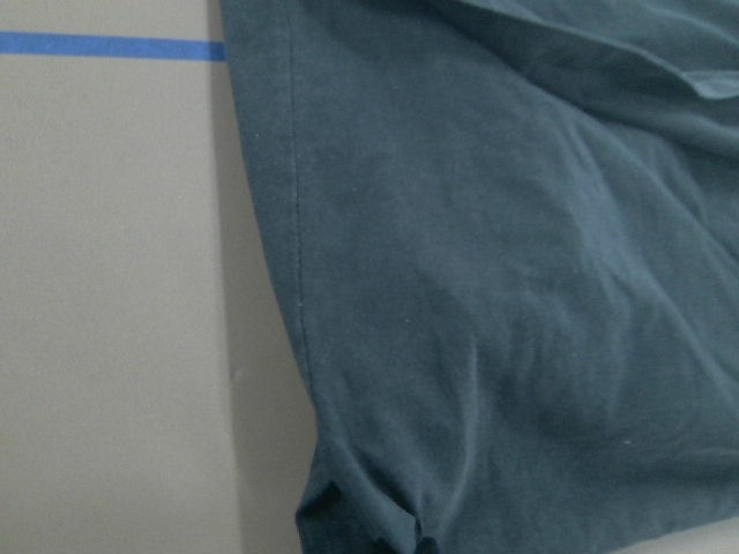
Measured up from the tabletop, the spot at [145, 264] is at 0.000 m.
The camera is 0.191 m above the tabletop.
